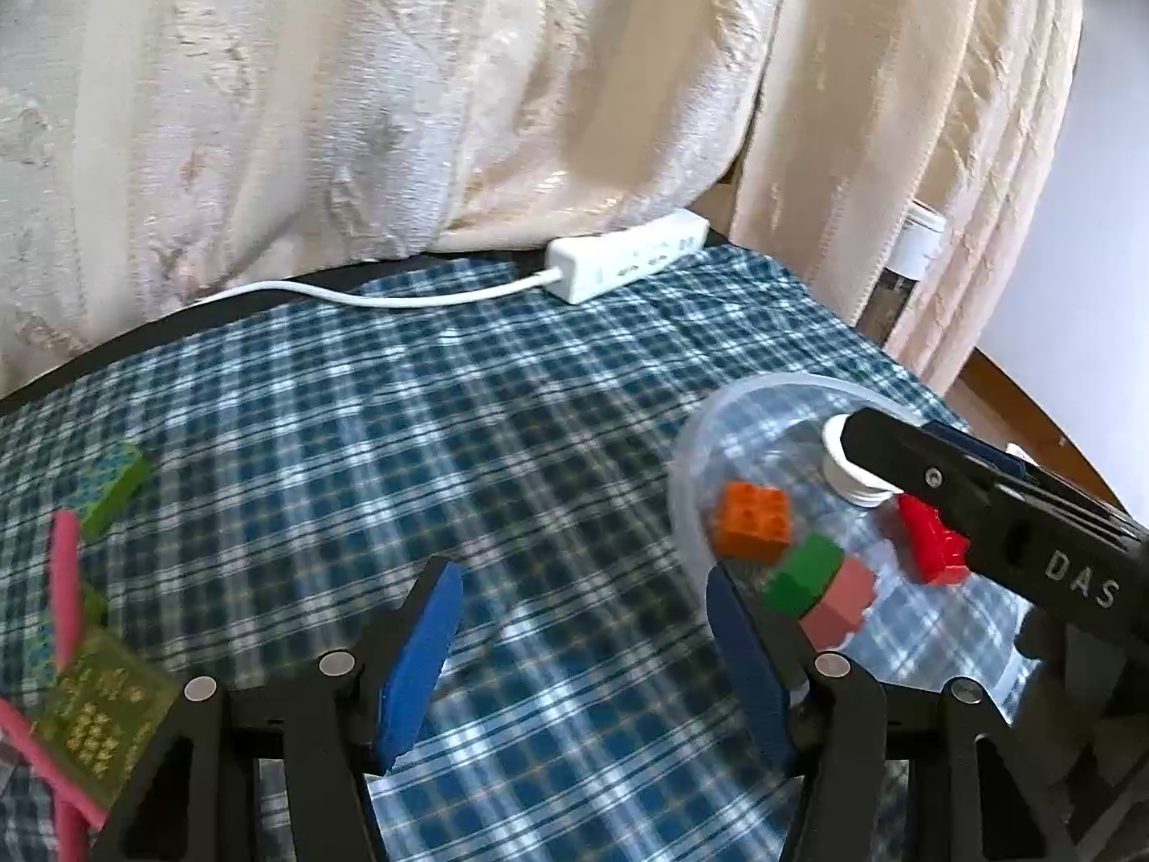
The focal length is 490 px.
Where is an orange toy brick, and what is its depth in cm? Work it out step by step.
Position in the image: (751, 517)
Edges: (747, 559), (759, 486)
Apparent size = √((759 - 747)² + (559 - 486)²) = 74 px
Actual size ≈ 3.5 cm
Depth = focal length × actual size / apparent size = 490 × 3.5 / 74 = 23.2 cm
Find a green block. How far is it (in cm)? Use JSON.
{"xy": [809, 568], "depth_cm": 18.5}
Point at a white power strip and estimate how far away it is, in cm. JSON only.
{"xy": [600, 263], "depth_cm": 36.0}
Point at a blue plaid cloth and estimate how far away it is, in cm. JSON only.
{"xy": [586, 782], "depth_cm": 14.6}
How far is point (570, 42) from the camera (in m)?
0.32
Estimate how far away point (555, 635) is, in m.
0.19
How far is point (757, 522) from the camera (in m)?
0.22
